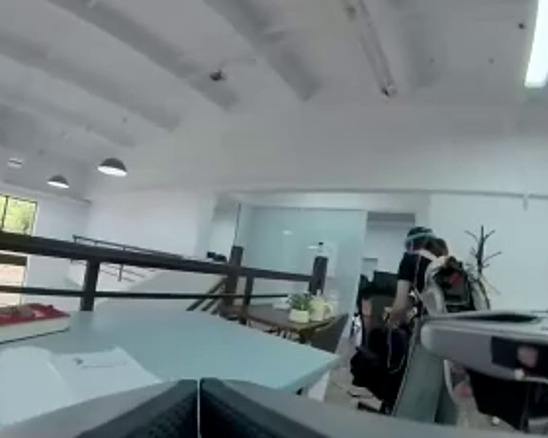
Along the viewing direction, how far away is pixel 4,88? Tell me briefly.
Approximately 3.59 meters.
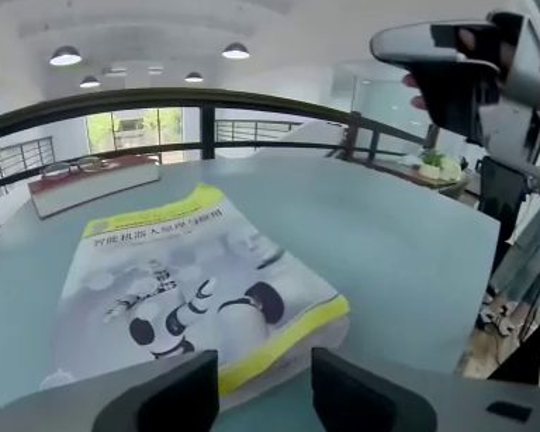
Along the viewing direction, how far away is pixel 162,176? Tell me briefly.
Approximately 0.51 meters.
